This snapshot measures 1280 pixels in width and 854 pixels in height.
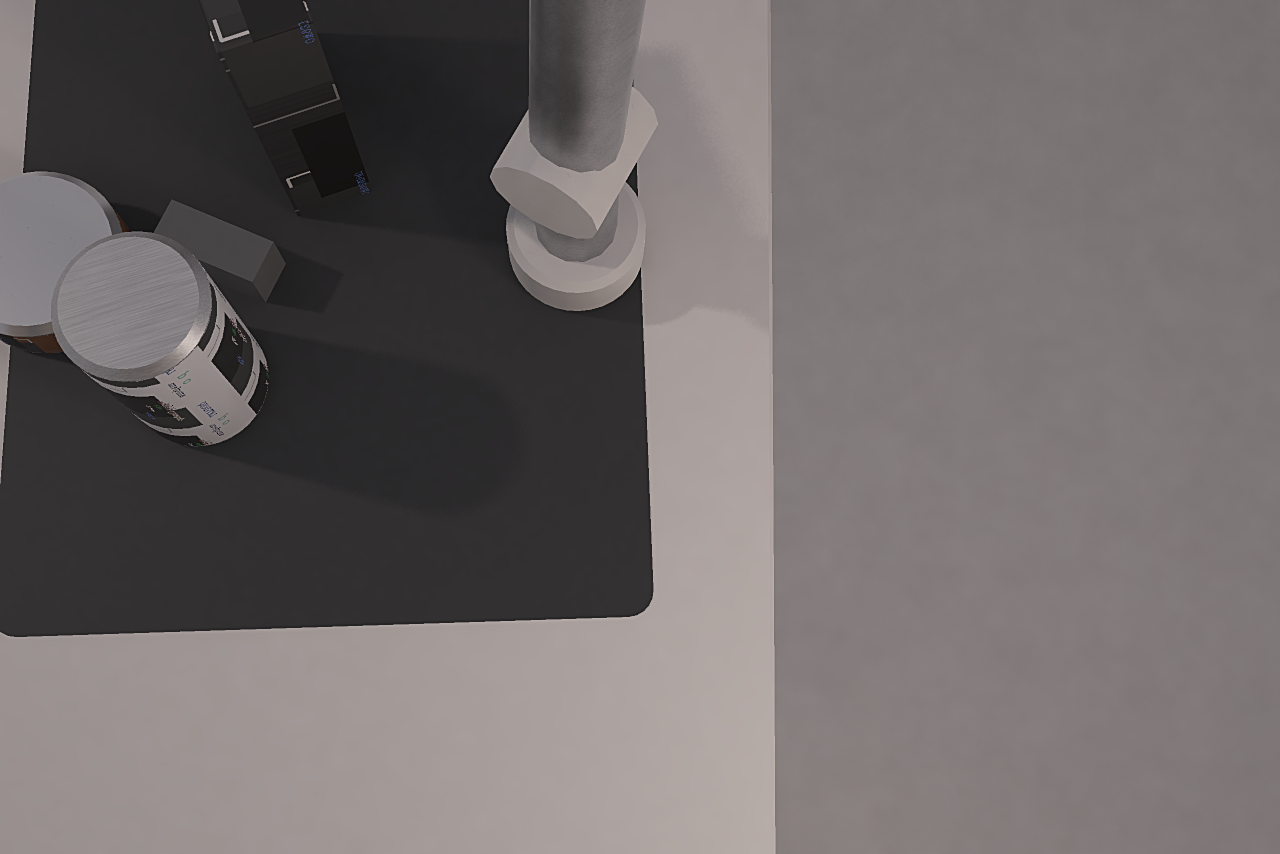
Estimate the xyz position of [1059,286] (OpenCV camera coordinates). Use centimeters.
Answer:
(42.7, -14.3, 148.5)

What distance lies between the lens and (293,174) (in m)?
0.70

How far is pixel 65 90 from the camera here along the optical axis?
29.91 inches

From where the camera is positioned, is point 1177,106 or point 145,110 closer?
point 145,110

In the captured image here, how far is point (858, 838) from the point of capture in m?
1.34

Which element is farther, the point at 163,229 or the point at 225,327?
the point at 163,229

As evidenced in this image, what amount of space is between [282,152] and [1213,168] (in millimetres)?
1149

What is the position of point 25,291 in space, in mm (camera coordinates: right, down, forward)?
(-293, -65, 695)

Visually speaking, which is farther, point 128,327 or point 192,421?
point 192,421

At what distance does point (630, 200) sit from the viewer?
2.355 ft

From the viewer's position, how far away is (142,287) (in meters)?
0.61

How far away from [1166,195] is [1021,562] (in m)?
0.42

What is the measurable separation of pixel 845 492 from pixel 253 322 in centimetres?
80.5

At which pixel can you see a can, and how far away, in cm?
[160, 338], 60.2 cm

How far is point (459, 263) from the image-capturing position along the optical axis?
0.74 metres

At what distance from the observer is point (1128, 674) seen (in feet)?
4.56

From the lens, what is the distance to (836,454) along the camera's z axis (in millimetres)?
1433

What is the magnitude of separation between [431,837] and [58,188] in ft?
1.18
